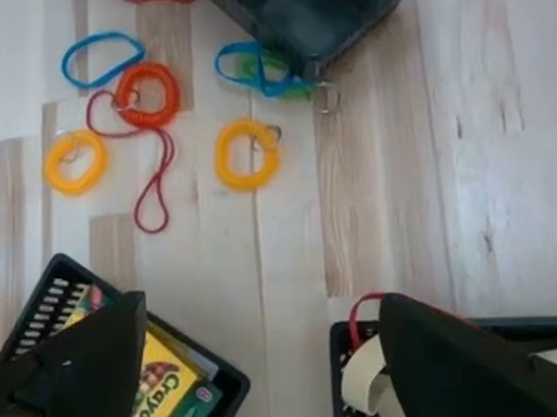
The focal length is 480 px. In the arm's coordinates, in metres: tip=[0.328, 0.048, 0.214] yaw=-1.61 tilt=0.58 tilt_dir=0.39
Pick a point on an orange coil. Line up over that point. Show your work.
Orange coil: at (146, 70)
Spot straight below the gripper: (322, 309)
Error right in the picture ~ -0.128 m
Error up in the picture ~ 0.184 m
Picture right, in the arm's axes = (cos(yaw), sin(yaw)) = (cos(-1.61), sin(-1.61)) = (-0.039, -0.999)
Picture up, in the arm's axes = (-sin(yaw), cos(yaw)) = (0.999, -0.039)
Move = error right * picture right + error up * picture up = -0.128 * (-0.039, -0.999) + 0.184 * (0.999, -0.039) = (0.189, 0.121) m
Goal = tip + move = (0.328, 0.048) + (0.189, 0.121) = (0.517, 0.169) m
Distance to move = sqrt(0.189**2 + 0.121**2) = 0.224 m
Lined up before the move (within 0.02 m)? 0.224 >= 0.02, so no
